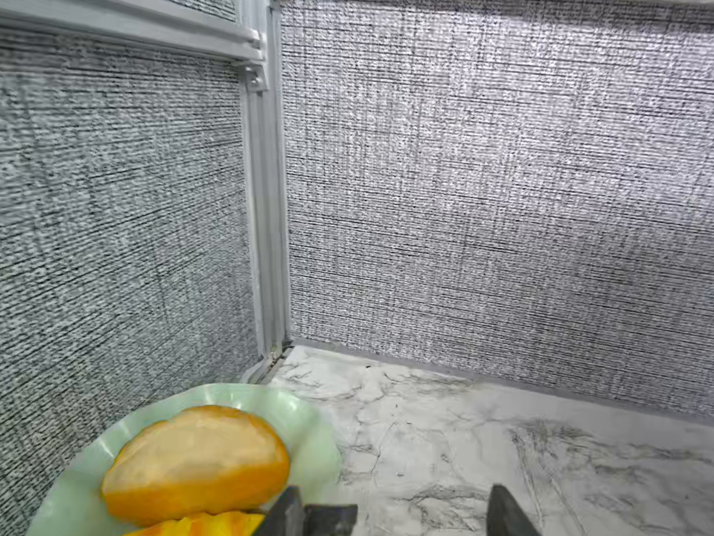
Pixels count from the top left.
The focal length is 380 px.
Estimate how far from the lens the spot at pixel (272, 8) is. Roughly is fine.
Roughly 0.48 m.
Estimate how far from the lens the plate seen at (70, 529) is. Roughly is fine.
Roughly 0.29 m.
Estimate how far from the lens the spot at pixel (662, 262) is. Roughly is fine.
Roughly 0.46 m.
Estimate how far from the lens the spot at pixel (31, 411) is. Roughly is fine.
Roughly 0.30 m.
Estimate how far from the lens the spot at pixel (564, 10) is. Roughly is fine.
Roughly 0.41 m.
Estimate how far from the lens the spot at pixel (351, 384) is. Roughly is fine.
Roughly 0.51 m.
